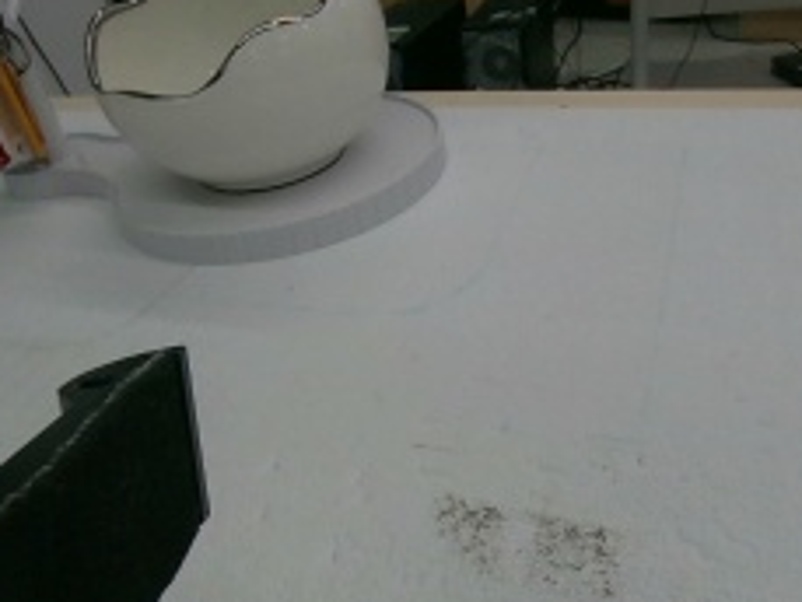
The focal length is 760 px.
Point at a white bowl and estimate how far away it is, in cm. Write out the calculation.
Position in the image: (243, 54)
Edge pixels: (99, 97), (382, 29)
Apparent size = sqrt((382 - 99)^2 + (97 - 29)^2) = 291 px
Physical size: about 12.2 cm
Depth = focal length * physical size / apparent size = 760 * 12.2 / 291 = 31.9 cm
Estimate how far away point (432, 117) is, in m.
0.402
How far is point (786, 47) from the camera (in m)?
2.240
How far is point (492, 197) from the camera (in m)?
0.352
